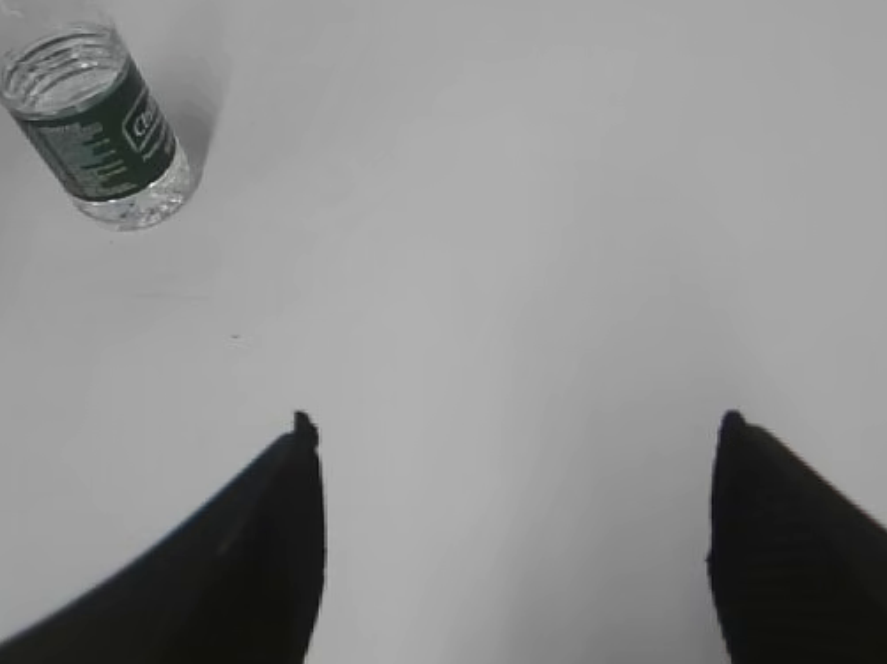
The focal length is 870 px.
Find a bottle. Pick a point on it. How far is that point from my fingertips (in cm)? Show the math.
Where the fingertips would meet: at (515, 485), depth: about 12.1 cm
Bottle: at (87, 105), depth: about 39.2 cm
Ahead = object depth - fingertip depth = 39.2 - 12.1 = 27.1 cm
Right of the fingertips: about -19.4 cm
Down from the fingertips: about -11.4 cm
Total distance = sqrt(ahead^2 + right^2 + down^2) = sqrt(27.1^2 + (-19.4)^2 + (-11.4)^2) = 35.2 cm
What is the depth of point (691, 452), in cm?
37.6
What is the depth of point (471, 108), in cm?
51.1
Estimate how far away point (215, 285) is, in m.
0.438
